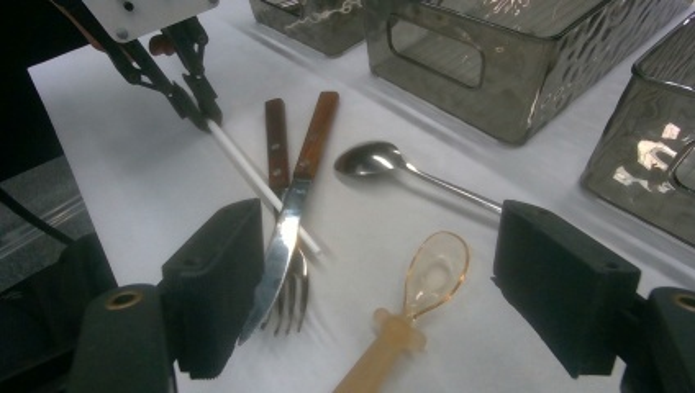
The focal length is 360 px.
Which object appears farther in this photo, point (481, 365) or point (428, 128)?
point (428, 128)

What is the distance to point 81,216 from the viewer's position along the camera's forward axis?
117.3 centimetres

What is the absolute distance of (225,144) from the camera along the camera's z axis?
0.277 m

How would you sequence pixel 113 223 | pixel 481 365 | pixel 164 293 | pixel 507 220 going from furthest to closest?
1. pixel 113 223
2. pixel 481 365
3. pixel 507 220
4. pixel 164 293

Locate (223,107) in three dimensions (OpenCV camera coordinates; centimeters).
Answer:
(-11.0, -7.9, 31.6)

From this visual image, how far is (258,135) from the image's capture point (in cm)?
28.5

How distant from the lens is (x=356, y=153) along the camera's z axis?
24.6 cm

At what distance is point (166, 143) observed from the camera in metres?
0.295

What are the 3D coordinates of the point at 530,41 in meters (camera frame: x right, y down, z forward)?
(0.095, -0.080, 0.183)

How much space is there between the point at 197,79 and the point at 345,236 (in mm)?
175

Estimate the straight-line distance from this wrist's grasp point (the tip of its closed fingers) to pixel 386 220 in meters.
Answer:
0.105

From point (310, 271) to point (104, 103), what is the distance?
0.962 feet

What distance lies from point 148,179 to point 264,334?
0.163 metres

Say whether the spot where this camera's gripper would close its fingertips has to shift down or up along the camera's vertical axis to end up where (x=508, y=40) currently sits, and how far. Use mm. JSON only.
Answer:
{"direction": "up", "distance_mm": 91}

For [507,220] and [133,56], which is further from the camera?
[133,56]

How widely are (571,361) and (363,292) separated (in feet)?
0.405

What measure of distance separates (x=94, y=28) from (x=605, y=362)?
0.946 feet

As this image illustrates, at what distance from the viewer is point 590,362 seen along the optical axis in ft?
0.231

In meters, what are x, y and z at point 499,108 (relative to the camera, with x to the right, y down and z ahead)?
(0.096, -0.055, 0.224)

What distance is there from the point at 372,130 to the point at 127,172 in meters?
0.195

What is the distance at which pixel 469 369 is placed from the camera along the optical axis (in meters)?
0.159

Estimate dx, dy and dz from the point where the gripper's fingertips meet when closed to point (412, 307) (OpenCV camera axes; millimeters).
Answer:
(24, 49, 66)

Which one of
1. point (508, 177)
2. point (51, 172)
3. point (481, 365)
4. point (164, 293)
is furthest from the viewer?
point (51, 172)

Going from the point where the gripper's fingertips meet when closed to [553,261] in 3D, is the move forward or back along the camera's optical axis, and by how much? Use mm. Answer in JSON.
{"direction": "back", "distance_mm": 36}

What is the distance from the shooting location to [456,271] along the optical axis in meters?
0.190

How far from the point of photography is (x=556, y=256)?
76mm

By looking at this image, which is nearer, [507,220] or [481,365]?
[507,220]
